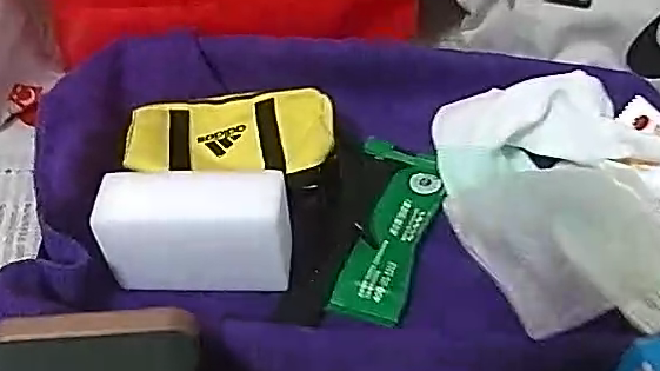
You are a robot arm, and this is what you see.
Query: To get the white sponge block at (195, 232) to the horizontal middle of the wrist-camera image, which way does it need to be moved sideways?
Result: right
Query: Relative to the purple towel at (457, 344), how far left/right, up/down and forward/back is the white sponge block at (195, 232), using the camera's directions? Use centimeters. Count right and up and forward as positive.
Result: -10.6, 4.5, 1.5
